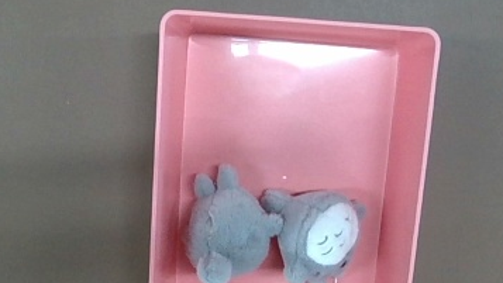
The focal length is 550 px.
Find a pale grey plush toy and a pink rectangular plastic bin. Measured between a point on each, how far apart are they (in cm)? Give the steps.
Pale grey plush toy: pixel (230, 228), depth ≈ 52.6 cm
Pink rectangular plastic bin: pixel (312, 104), depth ≈ 57.3 cm
Difference across the image ≈ 14.9 cm
Depth difference = 57.3 - 52.6 = 4.7 cm
Straight-line distance = sqrt(difference across the image^2 + depth difference^2) = sqrt(14.9^2 + 4.7^2) = 15.6 cm
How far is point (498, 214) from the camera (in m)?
0.59
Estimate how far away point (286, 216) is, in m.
0.55
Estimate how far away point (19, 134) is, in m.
0.58
